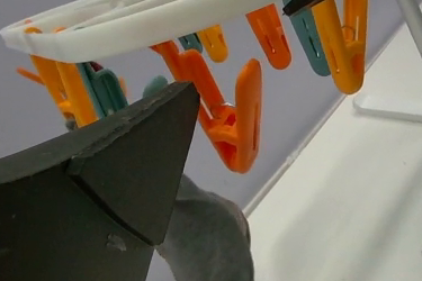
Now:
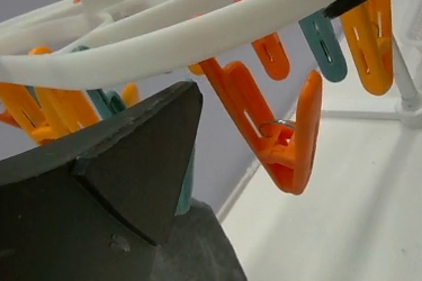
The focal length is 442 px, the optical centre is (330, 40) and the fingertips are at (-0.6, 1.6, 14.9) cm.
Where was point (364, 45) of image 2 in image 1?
[333, 45]
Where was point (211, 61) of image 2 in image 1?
[167, 45]
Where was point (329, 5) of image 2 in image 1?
[286, 3]
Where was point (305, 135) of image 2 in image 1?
[245, 115]
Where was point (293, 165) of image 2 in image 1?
[236, 143]
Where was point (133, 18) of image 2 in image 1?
[130, 7]
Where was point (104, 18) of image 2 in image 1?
[118, 6]
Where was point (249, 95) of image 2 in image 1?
[202, 80]
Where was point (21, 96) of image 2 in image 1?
[54, 69]
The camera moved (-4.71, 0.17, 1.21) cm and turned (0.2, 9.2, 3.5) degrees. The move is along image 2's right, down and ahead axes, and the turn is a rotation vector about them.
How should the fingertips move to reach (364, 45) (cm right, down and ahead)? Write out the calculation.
Match in image 1: (333, 45)
Lens distortion: small
With the camera's turn undone = (333, 45) rotated by (-0.2, -9.2, -3.5) degrees = (262, 49)
Disparity in x = 262 − 364 = -102 px
Pixels from centre = 262 − 330 = -68 px
Depth = (focal length × move right − pixels from centre × move ahead) / disparity = (442 × (-4.71) − (-68) × 1.21) / (-102) = (-2081.82 − (-82.28)) / (-102) = -1999.54 / (-102) = 19.6 cm
Right of the camera = (x − centre x) × depth / focal length = (364 − 330) × 19.6 / 442 = 1.5 cm
Down from the camera = (y − centre y) × depth / focal length = (45 − 40) × 19.6 / 442 = 0.2 cm
From the fingertips = (right, down, depth) − fingertips = (1.5, 0.2, 19.6) − (-0.6, 1.6, 14.9) = (2.1, -1.4, 4.7) cm
Between the fingers? no
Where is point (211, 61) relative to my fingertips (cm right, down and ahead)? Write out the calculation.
Match in image 1: (167, 45)
Lens distortion: small
With the camera's turn undone = (167, 45) rotated by (-0.2, -9.2, -3.5) degrees = (81, 60)
Disparity in x = 81 − 211 = -130 px
Pixels from centre = 81 − 330 = -249 px
Depth = (focal length × move right − pixels from centre × move ahead) / disparity = (442 × (-4.71) − (-249) × 1.21) / (-130) = (-2081.82 − (-301.29)) / (-130) = -1780.53 / (-130) = 13.7 cm
Right of the camera = (x − centre x) × depth / focal length = (211 − 330) × 13.7 / 442 = -3.7 cm
Down from the camera = (y − centre y) × depth / focal length = (61 − 40) × 13.7 / 442 = 0.7 cm
From the fingertips = (right, down, depth) − fingertips = (-3.7, 0.7, 13.7) − (-0.6, 1.6, 14.9) = (-3.1, -0.9, -1.2) cm
Between the fingers? maybe
